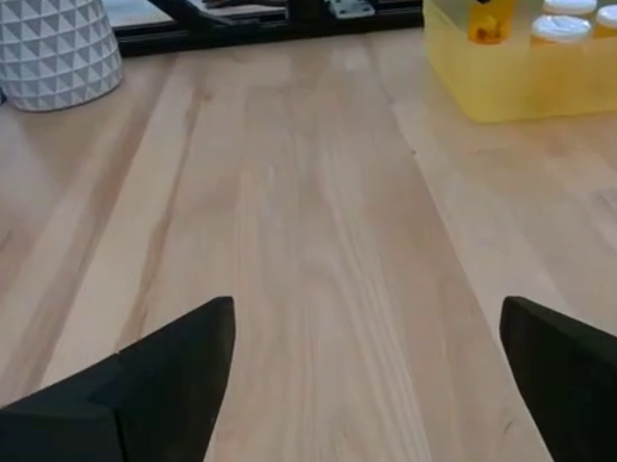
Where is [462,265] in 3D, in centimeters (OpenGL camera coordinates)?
(9.2, -2.1, -27.0)

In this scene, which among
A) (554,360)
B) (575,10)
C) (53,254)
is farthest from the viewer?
(575,10)

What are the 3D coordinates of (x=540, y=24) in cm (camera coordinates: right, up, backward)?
(19.7, 17.5, -37.8)

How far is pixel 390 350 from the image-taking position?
230mm

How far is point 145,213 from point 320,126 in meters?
0.172

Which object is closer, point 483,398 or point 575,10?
point 483,398

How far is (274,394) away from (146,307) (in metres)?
0.098

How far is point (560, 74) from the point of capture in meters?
0.364

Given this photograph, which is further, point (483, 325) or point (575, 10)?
point (575, 10)

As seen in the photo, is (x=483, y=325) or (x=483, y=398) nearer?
(x=483, y=398)

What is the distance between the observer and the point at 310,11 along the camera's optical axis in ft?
1.925

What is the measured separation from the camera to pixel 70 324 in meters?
0.263

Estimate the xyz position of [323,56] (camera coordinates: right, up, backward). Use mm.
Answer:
(18, 210, -548)

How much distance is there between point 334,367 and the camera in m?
0.225

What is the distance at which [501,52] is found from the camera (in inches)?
13.89

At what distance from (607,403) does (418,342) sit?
0.165m

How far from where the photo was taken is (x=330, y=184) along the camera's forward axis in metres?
0.345

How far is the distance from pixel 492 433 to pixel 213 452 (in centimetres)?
12.2

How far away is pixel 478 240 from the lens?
0.932 ft

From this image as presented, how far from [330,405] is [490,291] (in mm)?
111

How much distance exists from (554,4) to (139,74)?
45.4cm

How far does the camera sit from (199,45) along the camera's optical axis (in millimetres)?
600

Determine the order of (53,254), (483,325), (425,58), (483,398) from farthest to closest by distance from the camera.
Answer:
(425,58) > (53,254) > (483,325) > (483,398)
